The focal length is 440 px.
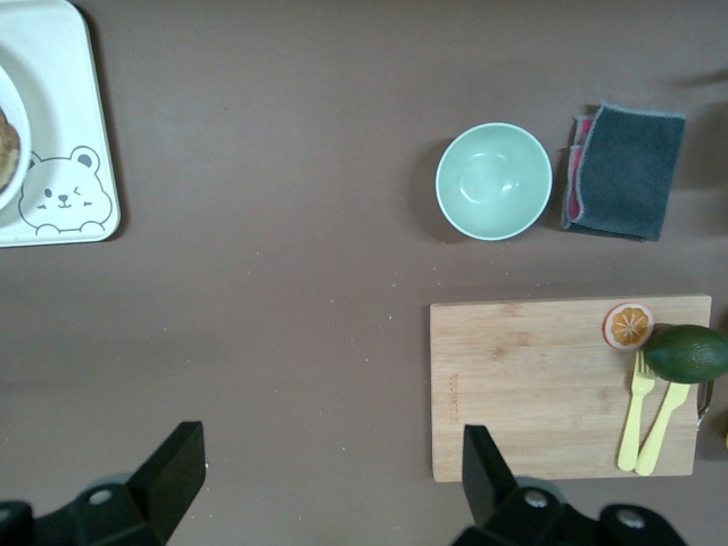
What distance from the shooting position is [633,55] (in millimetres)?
476

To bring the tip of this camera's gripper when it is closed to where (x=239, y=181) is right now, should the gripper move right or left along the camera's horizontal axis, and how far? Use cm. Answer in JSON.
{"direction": "left", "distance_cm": 13.9}

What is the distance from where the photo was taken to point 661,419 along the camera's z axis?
1.768 ft

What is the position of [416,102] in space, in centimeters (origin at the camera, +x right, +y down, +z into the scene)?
(5.6, -19.4, 49.4)

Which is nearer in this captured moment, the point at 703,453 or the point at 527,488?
the point at 527,488

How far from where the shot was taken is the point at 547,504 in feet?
0.334

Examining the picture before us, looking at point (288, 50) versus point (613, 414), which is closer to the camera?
point (288, 50)

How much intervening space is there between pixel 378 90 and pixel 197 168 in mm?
229

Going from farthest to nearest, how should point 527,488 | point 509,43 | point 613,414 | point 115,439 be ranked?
point 115,439
point 613,414
point 509,43
point 527,488

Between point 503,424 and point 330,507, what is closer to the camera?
point 503,424

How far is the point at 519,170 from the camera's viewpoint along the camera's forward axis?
1.564 feet

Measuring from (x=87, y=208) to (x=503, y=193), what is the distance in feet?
1.612

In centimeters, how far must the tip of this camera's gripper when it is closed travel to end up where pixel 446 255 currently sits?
38.7

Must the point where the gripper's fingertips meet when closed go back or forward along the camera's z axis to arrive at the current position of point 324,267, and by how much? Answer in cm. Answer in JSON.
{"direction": "forward", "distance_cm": 37.0}

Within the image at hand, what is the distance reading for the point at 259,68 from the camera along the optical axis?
492 millimetres

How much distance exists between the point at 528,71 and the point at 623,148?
0.135 m

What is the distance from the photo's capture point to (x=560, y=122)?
49.2 cm

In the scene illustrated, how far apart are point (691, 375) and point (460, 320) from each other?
252mm

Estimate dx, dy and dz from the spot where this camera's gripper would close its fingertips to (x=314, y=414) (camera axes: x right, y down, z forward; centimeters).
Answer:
(-5.7, 12.2, 40.8)

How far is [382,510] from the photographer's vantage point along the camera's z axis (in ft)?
1.957

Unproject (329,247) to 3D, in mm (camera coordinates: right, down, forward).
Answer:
(-45, -33, 529)

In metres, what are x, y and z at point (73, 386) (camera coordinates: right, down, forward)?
(-0.387, 0.147, 0.575)

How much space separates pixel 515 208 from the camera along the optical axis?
0.481 m

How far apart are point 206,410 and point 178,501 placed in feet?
1.595

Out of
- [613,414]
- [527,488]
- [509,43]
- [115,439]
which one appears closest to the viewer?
[527,488]

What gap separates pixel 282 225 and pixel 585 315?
0.375 m

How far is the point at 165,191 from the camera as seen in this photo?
1.716ft
